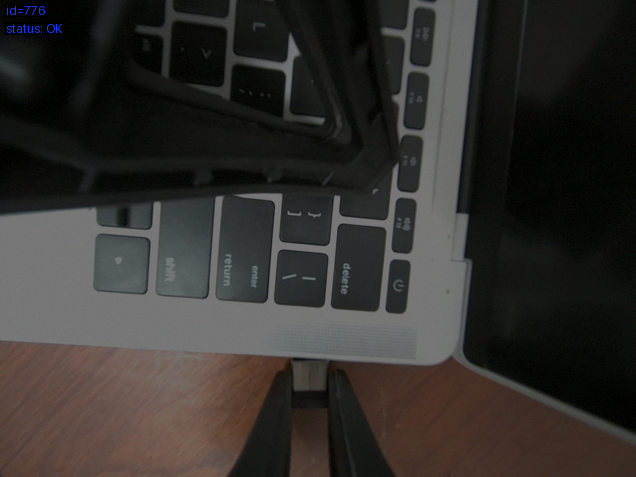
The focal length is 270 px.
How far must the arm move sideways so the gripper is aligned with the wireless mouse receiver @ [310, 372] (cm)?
left 0.3 centimetres
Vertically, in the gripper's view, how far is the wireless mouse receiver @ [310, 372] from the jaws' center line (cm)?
up 0.6 centimetres
